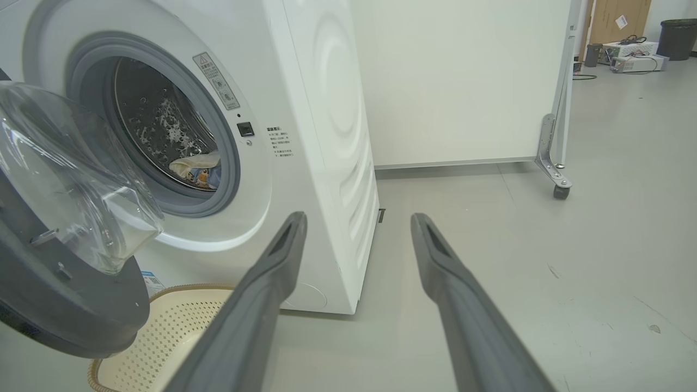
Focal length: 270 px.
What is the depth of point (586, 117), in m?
1.26
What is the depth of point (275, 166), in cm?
39.0
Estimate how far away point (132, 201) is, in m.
0.35
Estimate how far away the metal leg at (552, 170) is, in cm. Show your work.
Actual size ≈ 24.0 cm
Edges: (541, 125), (559, 198)
Apparent size = sqrt((559 - 541)^2 + (198 - 125)^2) = 75 px
Depth = focal length * actual size / apparent size = 270 * 24.0 / 75 = 86.4 cm
